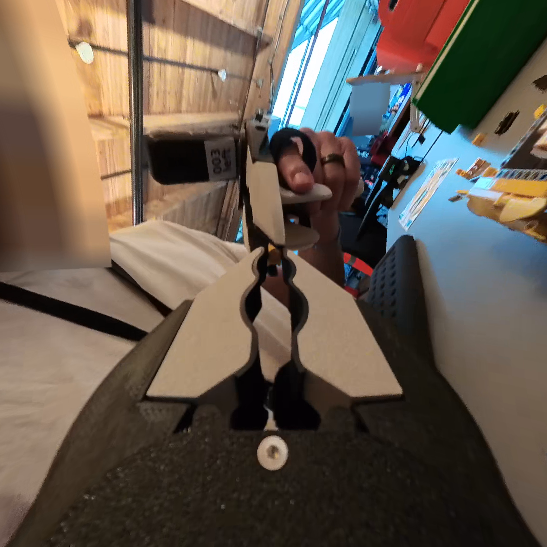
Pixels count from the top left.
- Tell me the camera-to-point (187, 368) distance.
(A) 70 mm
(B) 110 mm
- A
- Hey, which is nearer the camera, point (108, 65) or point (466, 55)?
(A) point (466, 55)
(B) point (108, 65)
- A
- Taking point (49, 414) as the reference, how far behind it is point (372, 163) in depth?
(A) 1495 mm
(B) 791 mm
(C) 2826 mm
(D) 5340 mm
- C
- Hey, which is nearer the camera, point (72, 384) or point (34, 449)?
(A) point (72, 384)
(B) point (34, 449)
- B
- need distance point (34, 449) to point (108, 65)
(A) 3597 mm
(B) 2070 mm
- A
